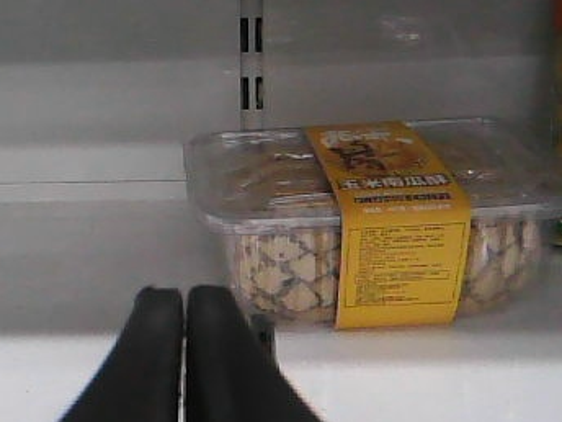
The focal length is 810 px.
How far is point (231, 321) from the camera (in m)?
0.104
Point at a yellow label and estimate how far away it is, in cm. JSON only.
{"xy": [402, 203], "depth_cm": 46.7}
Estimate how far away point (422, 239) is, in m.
0.468
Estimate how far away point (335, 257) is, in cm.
47.8
